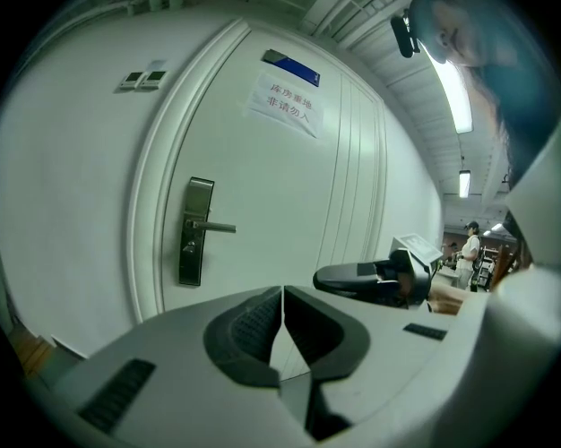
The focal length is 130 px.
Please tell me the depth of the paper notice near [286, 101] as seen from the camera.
About 42.3 centimetres.
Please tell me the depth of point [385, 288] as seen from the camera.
About 13.4 centimetres.
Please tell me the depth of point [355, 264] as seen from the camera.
About 15.9 centimetres.
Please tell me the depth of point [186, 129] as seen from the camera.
About 31.9 centimetres.
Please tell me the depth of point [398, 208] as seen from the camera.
About 78.8 centimetres.
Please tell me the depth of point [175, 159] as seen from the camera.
About 32.3 centimetres.
